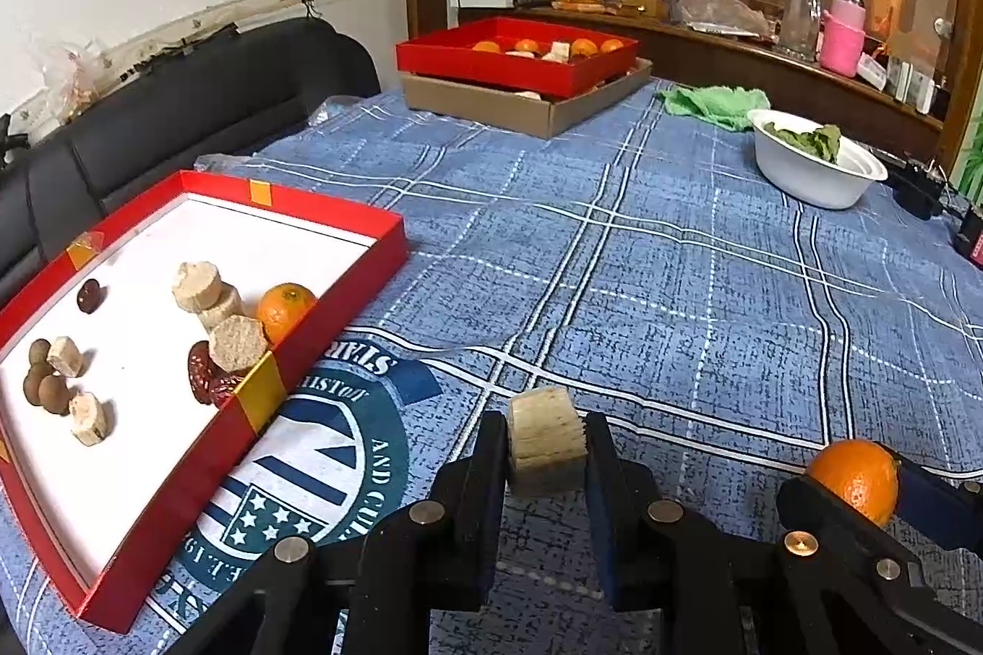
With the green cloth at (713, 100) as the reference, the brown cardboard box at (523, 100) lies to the left in the picture.
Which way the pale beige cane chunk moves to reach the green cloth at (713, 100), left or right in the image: right.
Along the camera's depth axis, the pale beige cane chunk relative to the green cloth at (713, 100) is closer.
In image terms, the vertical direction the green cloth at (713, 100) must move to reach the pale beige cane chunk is down.
